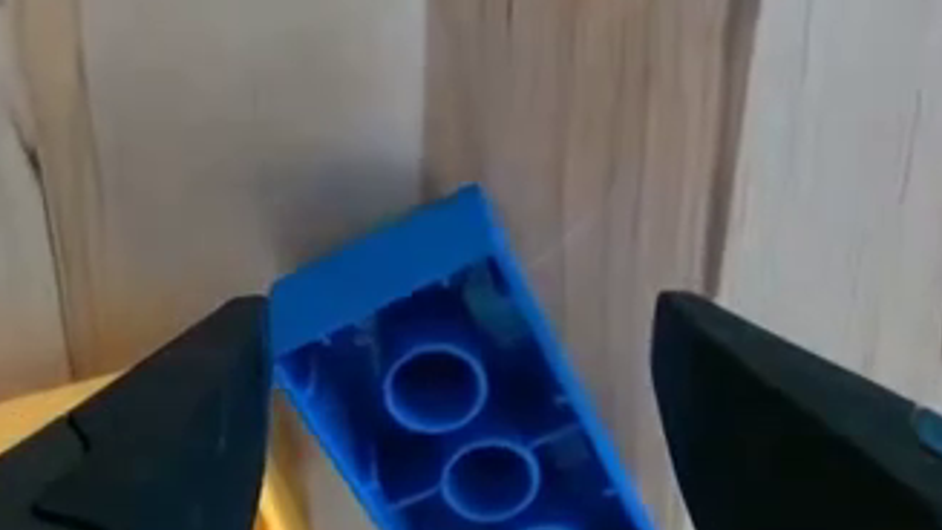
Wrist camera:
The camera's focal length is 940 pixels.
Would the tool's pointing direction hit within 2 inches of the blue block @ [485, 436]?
yes
